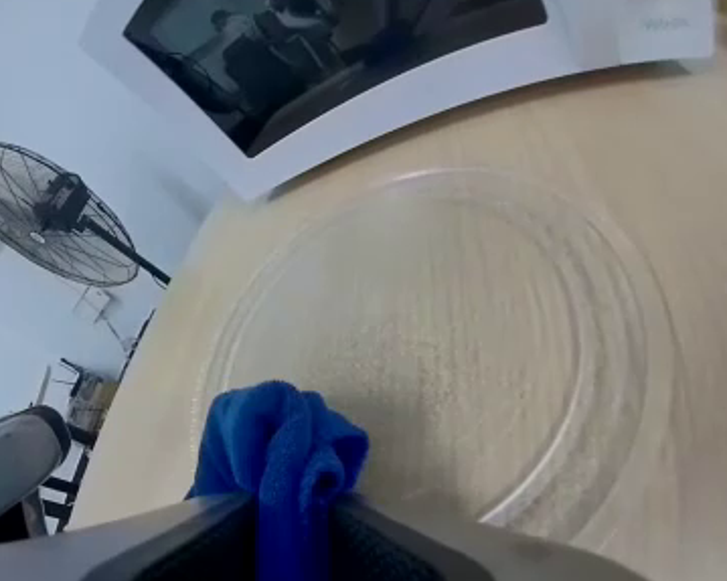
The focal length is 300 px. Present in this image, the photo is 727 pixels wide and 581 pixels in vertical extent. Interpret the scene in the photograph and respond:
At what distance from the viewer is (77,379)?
65.94 inches

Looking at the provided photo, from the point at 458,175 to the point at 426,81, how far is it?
0.08 m

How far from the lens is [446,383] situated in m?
0.12

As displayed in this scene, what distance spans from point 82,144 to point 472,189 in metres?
1.75

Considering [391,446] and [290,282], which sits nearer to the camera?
[391,446]

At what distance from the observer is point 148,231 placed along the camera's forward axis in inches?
60.77

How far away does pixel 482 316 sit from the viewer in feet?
0.44

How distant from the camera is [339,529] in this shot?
0.08 metres

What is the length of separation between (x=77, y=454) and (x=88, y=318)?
1.17 metres

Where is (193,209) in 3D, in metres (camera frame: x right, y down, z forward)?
(-0.817, -0.432, 1.379)

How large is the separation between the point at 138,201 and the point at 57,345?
1517mm

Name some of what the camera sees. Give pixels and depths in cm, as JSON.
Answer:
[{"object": "blue cloth", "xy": [284, 450], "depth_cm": 9.1}]

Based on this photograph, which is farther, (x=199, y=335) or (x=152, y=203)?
(x=152, y=203)

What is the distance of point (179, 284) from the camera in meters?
0.36

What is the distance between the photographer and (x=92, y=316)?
6.213ft

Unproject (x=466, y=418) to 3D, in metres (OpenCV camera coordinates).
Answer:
(0.040, 0.046, 0.109)

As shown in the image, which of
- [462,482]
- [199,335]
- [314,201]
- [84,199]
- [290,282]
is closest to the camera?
[462,482]

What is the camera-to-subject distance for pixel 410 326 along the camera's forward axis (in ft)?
0.48
